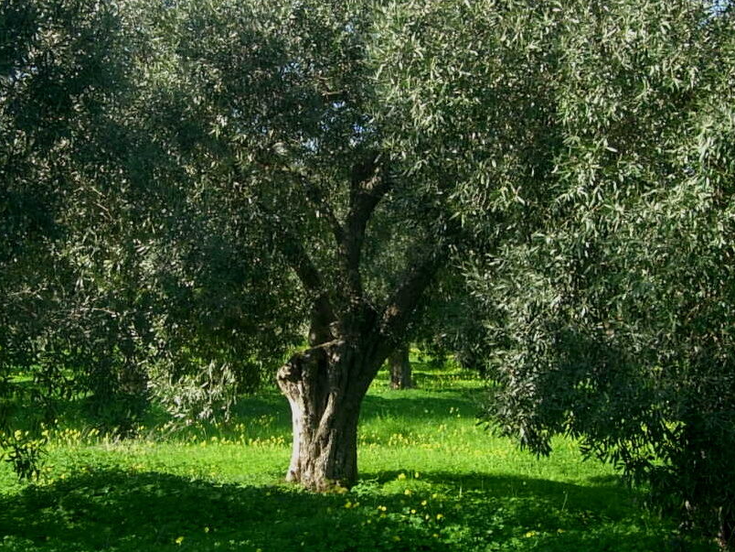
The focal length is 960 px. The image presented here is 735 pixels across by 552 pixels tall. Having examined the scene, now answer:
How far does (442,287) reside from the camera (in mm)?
14883

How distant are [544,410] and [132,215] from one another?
18.4ft

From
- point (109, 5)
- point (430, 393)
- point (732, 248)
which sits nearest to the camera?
point (732, 248)

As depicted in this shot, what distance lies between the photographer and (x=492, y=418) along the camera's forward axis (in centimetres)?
1122

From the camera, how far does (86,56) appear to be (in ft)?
35.3

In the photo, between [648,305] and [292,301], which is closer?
[648,305]

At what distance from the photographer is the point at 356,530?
12.7m

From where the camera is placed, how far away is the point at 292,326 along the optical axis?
1603 cm

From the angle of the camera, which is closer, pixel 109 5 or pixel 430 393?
pixel 109 5

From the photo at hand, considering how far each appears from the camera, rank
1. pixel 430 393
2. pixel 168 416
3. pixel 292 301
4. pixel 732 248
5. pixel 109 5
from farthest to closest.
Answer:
pixel 430 393, pixel 168 416, pixel 292 301, pixel 109 5, pixel 732 248

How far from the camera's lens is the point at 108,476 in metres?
16.1

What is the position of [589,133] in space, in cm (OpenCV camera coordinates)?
(234, -151, 1018)

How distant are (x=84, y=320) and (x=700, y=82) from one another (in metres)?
7.21

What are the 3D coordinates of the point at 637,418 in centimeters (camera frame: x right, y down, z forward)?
(271, 143, 967)

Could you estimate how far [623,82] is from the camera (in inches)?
382

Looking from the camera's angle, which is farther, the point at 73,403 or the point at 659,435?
the point at 73,403

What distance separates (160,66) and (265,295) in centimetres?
388

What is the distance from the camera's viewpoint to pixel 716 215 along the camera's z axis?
901 cm

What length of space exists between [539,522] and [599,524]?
40.9 inches

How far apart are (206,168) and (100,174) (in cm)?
219

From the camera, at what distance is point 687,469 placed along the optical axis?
10437 millimetres

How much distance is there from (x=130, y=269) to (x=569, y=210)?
5792mm

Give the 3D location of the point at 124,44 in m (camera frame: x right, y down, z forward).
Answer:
(-3.11, -2.96, 12.15)
